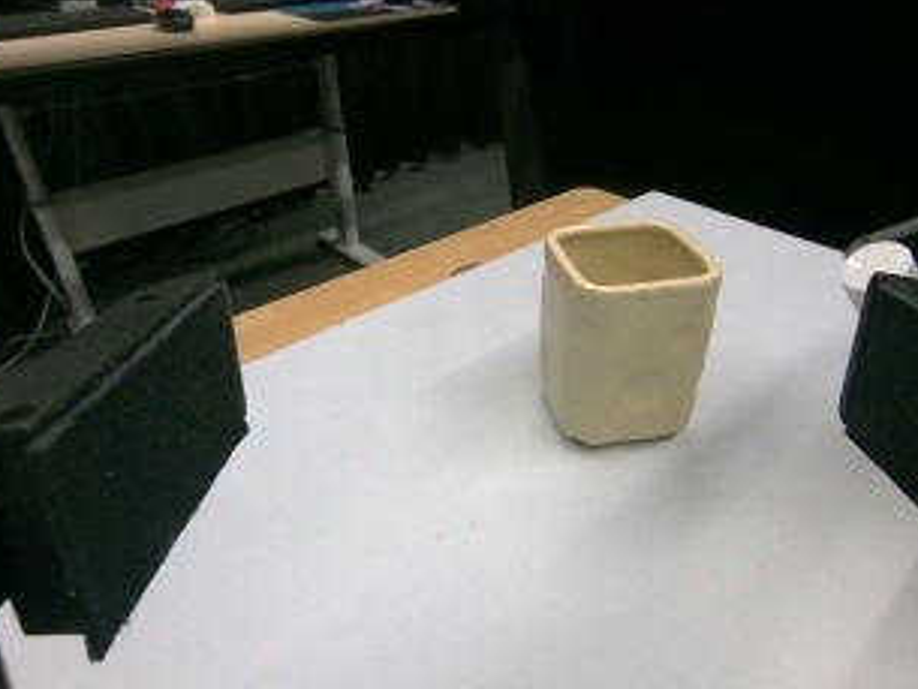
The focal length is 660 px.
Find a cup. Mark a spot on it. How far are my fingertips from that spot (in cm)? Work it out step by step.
Where the fingertips would meet: at (525, 300), depth ≈ 10.8 cm
Cup: at (627, 335), depth ≈ 33.5 cm
Forward = object depth - fingertip depth = 33.5 - 10.8 = 22.7 cm
Right of the fingertips ≈ 6.2 cm
Down from the fingertips ≈ 0.8 cm
Distance = sqrt(forward^2 + right^2 + down^2) = sqrt(22.7^2 + 6.2^2 + 0.8^2) = 23.5 cm
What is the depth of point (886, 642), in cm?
27.8
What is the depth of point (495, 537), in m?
0.331
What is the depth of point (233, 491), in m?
0.358
